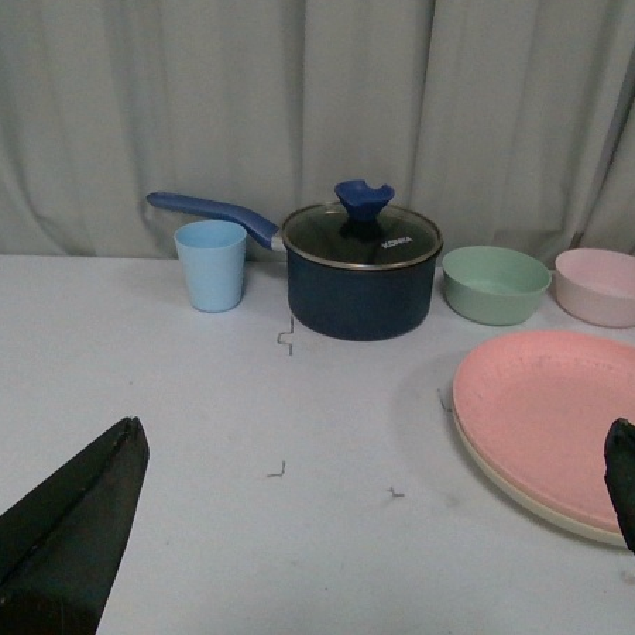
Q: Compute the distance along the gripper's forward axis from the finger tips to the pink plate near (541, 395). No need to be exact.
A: 12 inches.
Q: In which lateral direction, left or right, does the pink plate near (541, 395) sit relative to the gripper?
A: Right.
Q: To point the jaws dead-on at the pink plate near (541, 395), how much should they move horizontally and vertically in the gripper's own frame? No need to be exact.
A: 8 inches to the right / 10 inches down.
